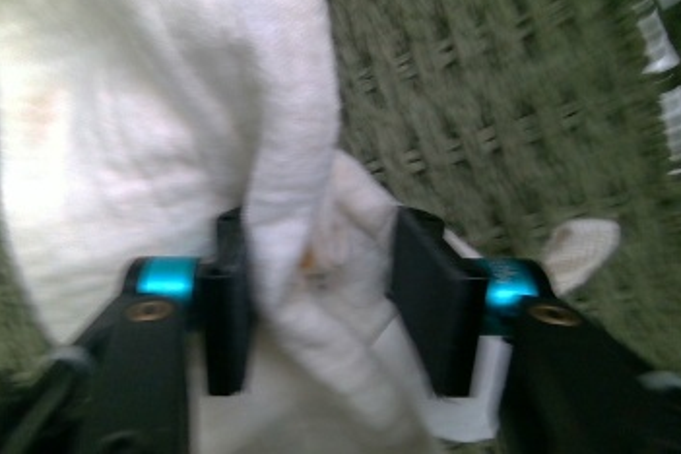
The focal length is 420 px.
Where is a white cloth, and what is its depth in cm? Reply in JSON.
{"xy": [163, 88], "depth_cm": 8.8}
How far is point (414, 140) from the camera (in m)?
0.11
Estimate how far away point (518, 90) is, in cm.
10.3
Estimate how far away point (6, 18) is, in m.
0.09
